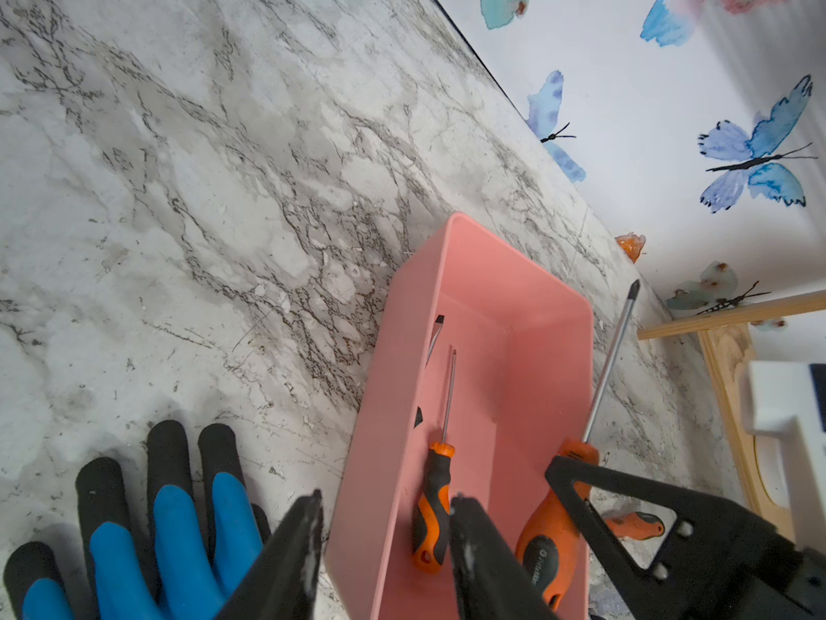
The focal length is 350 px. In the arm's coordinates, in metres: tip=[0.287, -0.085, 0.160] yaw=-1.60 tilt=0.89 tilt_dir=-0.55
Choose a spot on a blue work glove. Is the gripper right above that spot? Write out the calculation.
Blue work glove: pixel (200, 577)
Spot straight below the gripper: (260, 462)
Offset right in the image ≈ -0.031 m
Offset up in the image ≈ -0.042 m
Image right, in the arm's axes = (cos(yaw), sin(yaw)) = (cos(-1.60), sin(-1.60)) = (-0.029, -1.000)
Image up, in the arm's axes = (-sin(yaw), cos(yaw)) = (1.000, -0.029)
Move = offset right × image right + offset up × image up = -0.031 × (-0.029, -1.000) + (-0.042) × (1.000, -0.029) = (-0.041, 0.032) m
New position = tip + move = (0.287, -0.085) + (-0.041, 0.032) = (0.246, -0.053) m
Distance to move = √((-0.041)² + 0.032²) = 0.052 m
Lined up (within 0.02 m)? 0.052 ≥ 0.02, so no
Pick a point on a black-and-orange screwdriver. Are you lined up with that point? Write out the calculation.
Black-and-orange screwdriver: pixel (551, 537)
Spot straight below the gripper: (260, 462)
Offset right in the image ≈ 0.124 m
Offset up in the image ≈ -0.031 m
Image right, in the arm's axes = (cos(yaw), sin(yaw)) = (cos(-1.60), sin(-1.60)) = (-0.029, -1.000)
Image up, in the arm's axes = (-sin(yaw), cos(yaw)) = (1.000, -0.029)
Move = offset right × image right + offset up × image up = 0.124 × (-0.029, -1.000) + (-0.031) × (1.000, -0.029) = (-0.035, -0.123) m
New position = tip + move = (0.287, -0.085) + (-0.035, -0.123) = (0.252, -0.208) m
Distance to move = √((-0.035)² + (-0.123)²) = 0.128 m
Lined up (within 0.02 m)? 0.128 ≥ 0.02, so no
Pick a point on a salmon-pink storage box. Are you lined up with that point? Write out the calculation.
Salmon-pink storage box: pixel (520, 321)
Spot straight below the gripper: (260, 462)
Offset right in the image ≈ 0.216 m
Offset up in the image ≈ 0.105 m
Image right, in the arm's axes = (cos(yaw), sin(yaw)) = (cos(-1.60), sin(-1.60)) = (-0.029, -1.000)
Image up, in the arm's axes = (-sin(yaw), cos(yaw)) = (1.000, -0.029)
Move = offset right × image right + offset up × image up = 0.216 × (-0.029, -1.000) + 0.105 × (1.000, -0.029) = (0.099, -0.219) m
New position = tip + move = (0.287, -0.085) + (0.099, -0.219) = (0.386, -0.304) m
Distance to move = √(0.099² + (-0.219)²) = 0.240 m
Lined up (within 0.02 m)? 0.240 ≥ 0.02, so no
